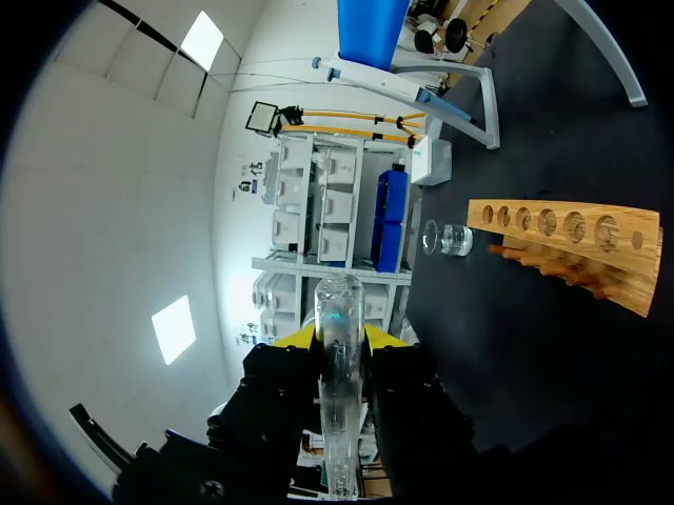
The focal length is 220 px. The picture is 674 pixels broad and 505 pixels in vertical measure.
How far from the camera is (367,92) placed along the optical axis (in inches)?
80.58

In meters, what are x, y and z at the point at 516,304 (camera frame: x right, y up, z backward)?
(0.237, -0.080, -0.224)

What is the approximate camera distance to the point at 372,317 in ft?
6.543

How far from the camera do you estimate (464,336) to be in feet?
1.124

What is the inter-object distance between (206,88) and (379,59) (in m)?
2.568

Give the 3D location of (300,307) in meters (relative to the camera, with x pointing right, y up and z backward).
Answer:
(-0.386, -0.585, -2.023)

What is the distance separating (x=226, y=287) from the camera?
8.378ft

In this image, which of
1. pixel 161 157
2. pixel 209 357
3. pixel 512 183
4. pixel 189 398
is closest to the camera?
pixel 512 183

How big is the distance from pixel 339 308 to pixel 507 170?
0.320 m

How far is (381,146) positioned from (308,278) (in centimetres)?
159.2

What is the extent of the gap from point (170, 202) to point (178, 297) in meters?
0.994

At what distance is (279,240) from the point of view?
186.6 centimetres

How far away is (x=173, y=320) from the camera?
1681 millimetres

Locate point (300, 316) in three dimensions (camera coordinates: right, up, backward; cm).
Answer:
(-38.8, -66.9, -201.9)

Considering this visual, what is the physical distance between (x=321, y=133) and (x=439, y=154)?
1.405 m

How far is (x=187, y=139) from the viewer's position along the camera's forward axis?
165.5 cm

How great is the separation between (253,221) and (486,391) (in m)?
2.533

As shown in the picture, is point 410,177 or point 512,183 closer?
point 512,183

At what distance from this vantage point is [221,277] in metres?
2.532

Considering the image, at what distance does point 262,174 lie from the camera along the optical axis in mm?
2289

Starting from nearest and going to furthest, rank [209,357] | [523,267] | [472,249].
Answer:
1. [523,267]
2. [472,249]
3. [209,357]
